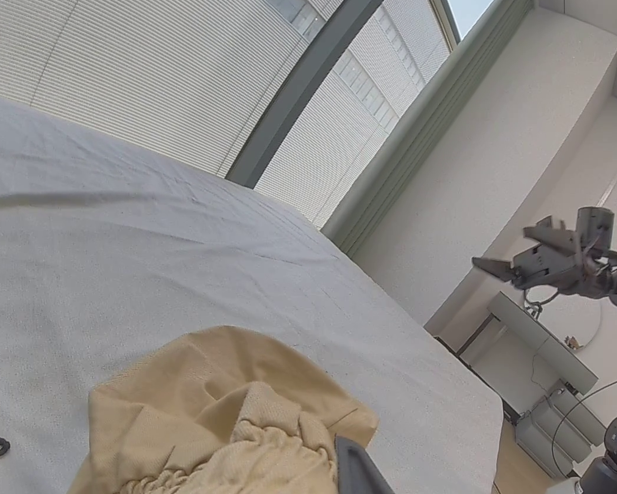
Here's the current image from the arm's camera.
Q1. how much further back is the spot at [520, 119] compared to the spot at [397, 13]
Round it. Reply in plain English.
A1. Compared with the spot at [397, 13], the spot at [520, 119] is farther from the lens by 0.3 m.

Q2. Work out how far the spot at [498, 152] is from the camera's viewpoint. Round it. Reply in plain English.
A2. The spot at [498, 152] sits 1.9 m from the camera.

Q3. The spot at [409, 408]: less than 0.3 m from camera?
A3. no

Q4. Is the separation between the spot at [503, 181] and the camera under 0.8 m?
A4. no

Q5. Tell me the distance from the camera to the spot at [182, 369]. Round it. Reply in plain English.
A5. The camera's distance to the spot at [182, 369] comes out to 0.2 m.

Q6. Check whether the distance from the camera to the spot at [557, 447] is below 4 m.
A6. yes

